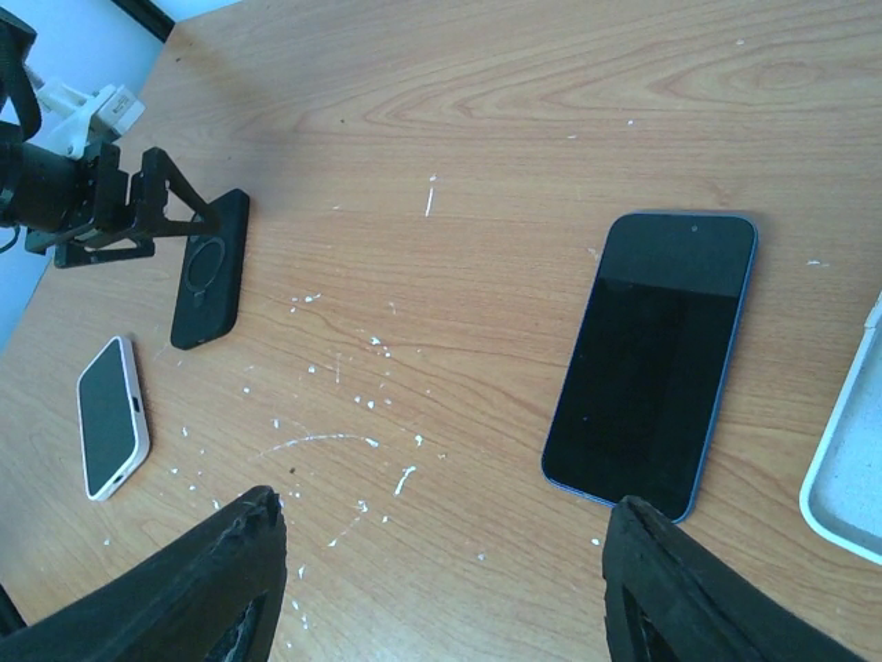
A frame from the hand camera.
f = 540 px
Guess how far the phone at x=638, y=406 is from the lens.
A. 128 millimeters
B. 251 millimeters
B
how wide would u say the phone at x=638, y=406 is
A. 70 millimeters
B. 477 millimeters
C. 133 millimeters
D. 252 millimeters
A
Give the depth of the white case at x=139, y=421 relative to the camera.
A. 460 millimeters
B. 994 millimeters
A
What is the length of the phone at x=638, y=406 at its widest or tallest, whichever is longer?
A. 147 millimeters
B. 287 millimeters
A
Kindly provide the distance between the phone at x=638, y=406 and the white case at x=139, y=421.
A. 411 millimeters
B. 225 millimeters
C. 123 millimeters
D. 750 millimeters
A
